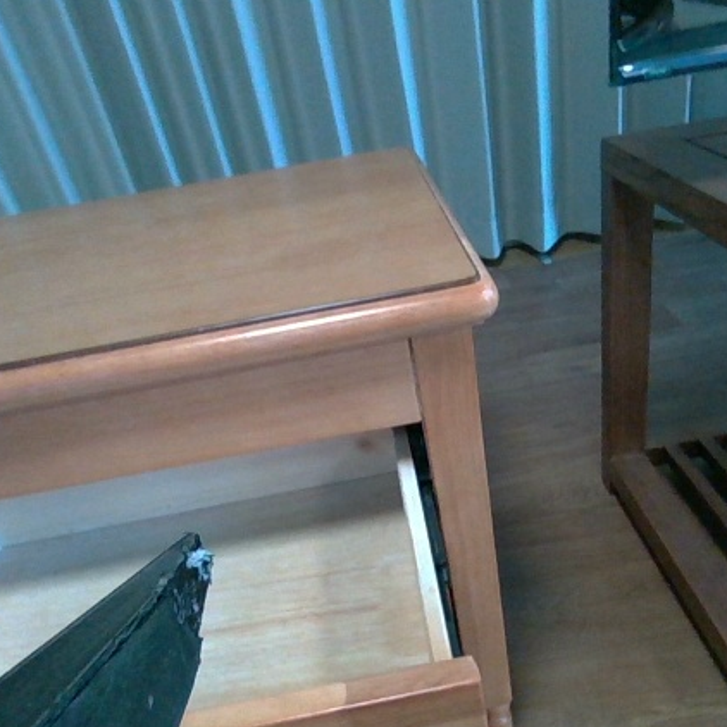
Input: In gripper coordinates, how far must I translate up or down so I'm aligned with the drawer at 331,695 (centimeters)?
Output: down by 17.8 centimeters
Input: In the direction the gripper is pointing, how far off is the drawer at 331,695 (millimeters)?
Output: about 107 millimeters
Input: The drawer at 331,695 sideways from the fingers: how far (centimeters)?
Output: left by 4.4 centimeters
